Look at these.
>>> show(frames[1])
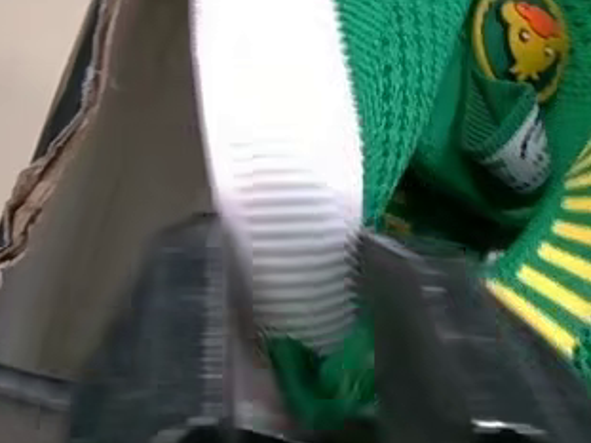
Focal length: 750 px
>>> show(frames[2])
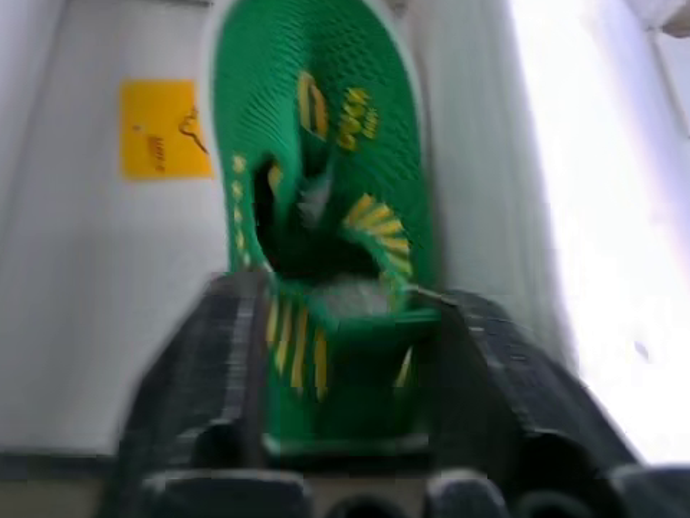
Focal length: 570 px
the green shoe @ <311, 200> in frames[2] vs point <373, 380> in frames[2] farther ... The green shoe @ <311, 200> in frames[2]
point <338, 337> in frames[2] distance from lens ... 4.1 in
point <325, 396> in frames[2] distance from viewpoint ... 4.2 in
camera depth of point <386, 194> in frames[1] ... 4.2 in
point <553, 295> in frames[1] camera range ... 4.5 in
